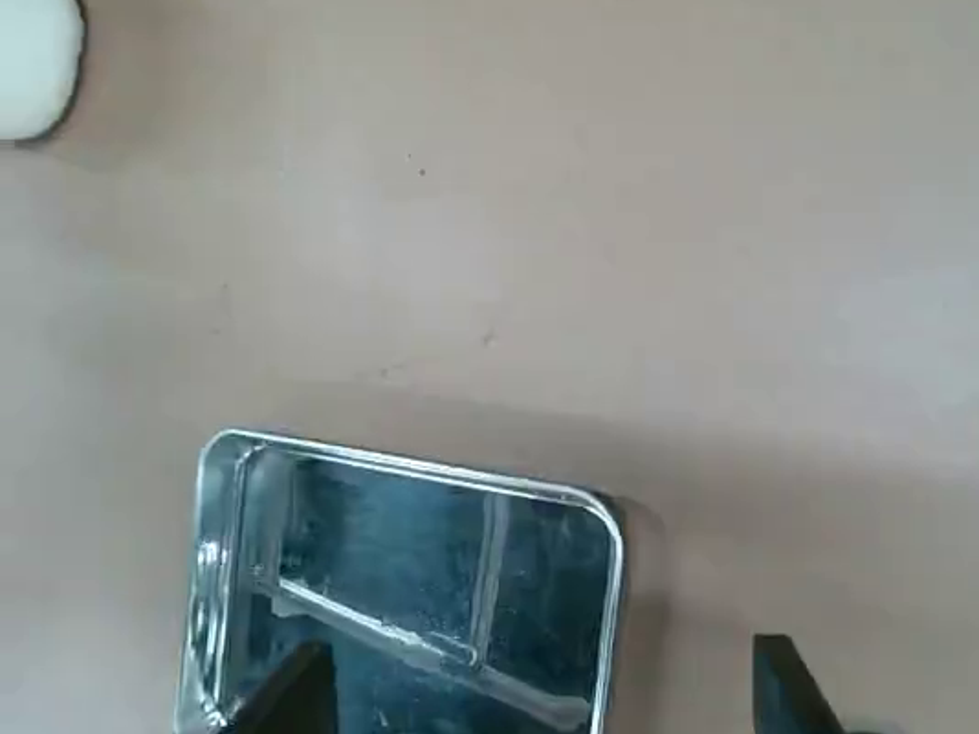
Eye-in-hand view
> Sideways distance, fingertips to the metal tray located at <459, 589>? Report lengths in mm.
Should be 60 mm left.
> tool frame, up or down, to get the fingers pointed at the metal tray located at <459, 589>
You'd move down.
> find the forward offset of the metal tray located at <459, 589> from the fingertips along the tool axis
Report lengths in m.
Still 0.208 m.
